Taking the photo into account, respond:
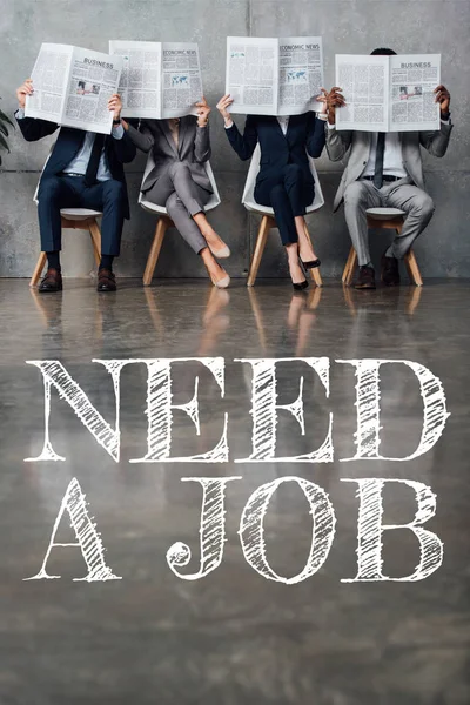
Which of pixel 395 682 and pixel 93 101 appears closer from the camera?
pixel 395 682

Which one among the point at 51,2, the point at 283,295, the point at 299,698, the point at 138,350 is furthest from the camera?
the point at 51,2

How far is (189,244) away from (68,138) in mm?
923

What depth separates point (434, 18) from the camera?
20.0 ft

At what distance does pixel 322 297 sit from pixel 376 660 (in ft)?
11.8

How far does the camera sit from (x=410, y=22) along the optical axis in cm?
610

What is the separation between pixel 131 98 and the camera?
207 inches

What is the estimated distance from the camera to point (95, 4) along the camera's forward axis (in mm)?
6039

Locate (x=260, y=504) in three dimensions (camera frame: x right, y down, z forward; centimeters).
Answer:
(4, 25, 158)

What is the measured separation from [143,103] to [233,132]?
1.66 feet

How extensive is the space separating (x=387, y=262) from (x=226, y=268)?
1140 millimetres

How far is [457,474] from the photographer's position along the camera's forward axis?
5.71 ft

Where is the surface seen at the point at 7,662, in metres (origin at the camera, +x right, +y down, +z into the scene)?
(-0.28, 0.38, 1.19)

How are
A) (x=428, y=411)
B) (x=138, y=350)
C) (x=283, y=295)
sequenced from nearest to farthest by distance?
1. (x=428, y=411)
2. (x=138, y=350)
3. (x=283, y=295)

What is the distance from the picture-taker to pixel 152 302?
4.49m

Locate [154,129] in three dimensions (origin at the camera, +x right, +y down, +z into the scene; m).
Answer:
(-0.45, -1.25, 5.48)

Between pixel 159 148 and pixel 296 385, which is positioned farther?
pixel 159 148

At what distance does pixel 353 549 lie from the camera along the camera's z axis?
142 centimetres

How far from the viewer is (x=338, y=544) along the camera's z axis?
144 centimetres

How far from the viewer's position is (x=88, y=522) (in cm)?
150

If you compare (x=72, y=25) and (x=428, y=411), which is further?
(x=72, y=25)

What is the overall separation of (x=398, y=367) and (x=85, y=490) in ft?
4.12

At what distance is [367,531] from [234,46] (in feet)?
13.9
